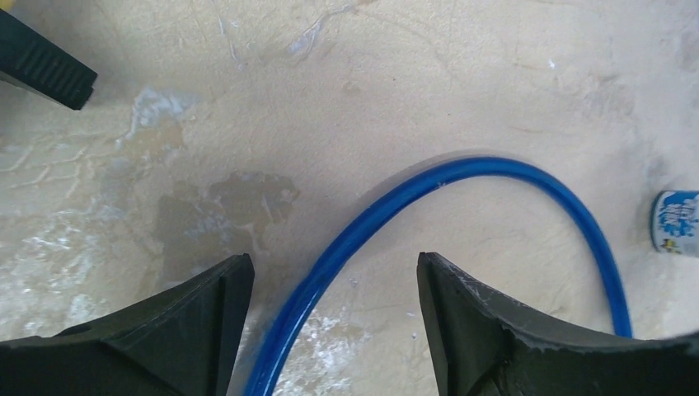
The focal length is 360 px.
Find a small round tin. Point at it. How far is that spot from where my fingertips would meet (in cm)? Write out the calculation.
Where the fingertips would meet: pixel (336, 261), depth ≈ 14.8 cm
Small round tin: pixel (673, 210), depth ≈ 33.0 cm
Forward = object depth - fingertip depth = 33.0 - 14.8 = 18.2 cm
Right of the fingertips ≈ 30.9 cm
Down from the fingertips ≈ -1.6 cm
Total distance = sqrt(forward^2 + right^2 + down^2) = sqrt(18.2^2 + 30.9^2 + (-1.6)^2) = 35.9 cm
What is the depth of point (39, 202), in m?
0.119
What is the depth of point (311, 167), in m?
0.168
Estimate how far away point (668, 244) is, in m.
0.336
